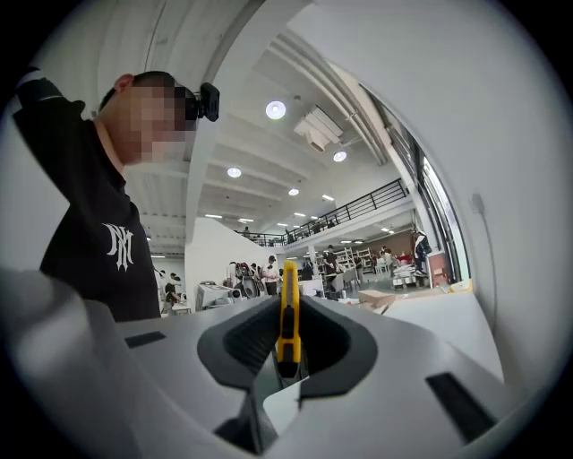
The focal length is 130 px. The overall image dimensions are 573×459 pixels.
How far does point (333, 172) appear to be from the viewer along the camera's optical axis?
21.915 feet

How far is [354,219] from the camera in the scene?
242.18 inches

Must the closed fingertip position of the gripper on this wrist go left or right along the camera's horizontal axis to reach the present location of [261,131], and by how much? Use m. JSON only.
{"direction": "left", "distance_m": 1.008}

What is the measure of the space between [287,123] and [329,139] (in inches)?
70.98

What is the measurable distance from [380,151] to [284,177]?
487.7cm

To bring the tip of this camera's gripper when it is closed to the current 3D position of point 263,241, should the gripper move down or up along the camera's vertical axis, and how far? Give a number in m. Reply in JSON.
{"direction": "down", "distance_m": 0.739}

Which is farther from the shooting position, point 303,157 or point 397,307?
point 303,157

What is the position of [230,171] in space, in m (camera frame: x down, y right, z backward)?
(-2.735, -2.761, -5.784)

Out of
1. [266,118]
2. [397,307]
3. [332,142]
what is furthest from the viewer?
[332,142]

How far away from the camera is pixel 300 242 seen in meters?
7.976

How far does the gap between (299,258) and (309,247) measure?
3.375 feet

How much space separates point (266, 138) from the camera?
4.652 meters

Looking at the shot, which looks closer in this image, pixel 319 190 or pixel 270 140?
pixel 270 140

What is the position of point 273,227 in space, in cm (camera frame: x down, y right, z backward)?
(-16.4, -107.2, -922.8)

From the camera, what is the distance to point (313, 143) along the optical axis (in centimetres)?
443.3

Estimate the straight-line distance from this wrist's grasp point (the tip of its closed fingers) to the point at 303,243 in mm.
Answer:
7830

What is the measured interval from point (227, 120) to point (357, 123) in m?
4.442

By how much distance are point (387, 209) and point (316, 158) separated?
3.995 metres

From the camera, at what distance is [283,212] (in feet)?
28.356

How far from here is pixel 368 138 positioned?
166.64 inches

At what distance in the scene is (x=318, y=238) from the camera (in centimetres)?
732.8

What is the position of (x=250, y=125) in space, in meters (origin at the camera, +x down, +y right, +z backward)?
(-3.724, -1.383, -3.999)

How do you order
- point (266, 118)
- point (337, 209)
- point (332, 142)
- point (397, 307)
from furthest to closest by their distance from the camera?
point (337, 209)
point (332, 142)
point (266, 118)
point (397, 307)

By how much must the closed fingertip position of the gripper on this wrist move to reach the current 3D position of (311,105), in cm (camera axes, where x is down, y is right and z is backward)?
(-424.2, 74.9, -345.4)

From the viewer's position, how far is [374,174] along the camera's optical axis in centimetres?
558.0

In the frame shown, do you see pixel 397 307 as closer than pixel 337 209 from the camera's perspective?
Yes

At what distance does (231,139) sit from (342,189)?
5.645 metres
